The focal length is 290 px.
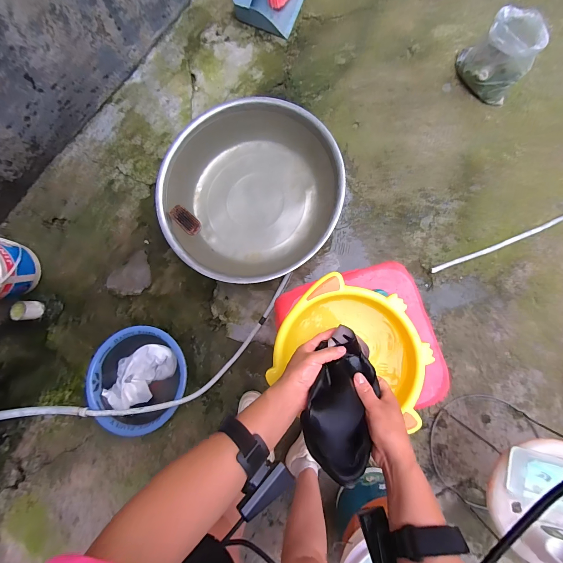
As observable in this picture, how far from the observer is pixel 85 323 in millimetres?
1215

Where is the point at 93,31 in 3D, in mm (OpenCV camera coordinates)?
(-666, -885, 1013)

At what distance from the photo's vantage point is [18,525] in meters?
0.981

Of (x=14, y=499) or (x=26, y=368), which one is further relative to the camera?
(x=26, y=368)

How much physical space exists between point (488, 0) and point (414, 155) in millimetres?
686

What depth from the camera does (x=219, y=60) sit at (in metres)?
1.222

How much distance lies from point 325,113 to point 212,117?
1.495 feet

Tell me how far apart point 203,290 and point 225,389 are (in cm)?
39.5

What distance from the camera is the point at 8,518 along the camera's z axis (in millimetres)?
983

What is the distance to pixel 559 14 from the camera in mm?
1089

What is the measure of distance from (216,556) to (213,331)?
2.322ft

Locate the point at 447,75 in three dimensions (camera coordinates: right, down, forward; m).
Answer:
(0.648, -0.801, 1.114)

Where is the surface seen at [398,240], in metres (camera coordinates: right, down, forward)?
(0.440, -0.155, 1.074)

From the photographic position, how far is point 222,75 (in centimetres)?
121.6

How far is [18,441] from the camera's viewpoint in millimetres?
1064

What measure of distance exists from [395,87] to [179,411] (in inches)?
60.20

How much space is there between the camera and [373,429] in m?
0.372

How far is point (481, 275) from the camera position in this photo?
40.32 inches

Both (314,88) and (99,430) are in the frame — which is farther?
(314,88)

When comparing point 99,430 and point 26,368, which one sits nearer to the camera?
point 99,430

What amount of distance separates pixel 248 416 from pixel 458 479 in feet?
3.252
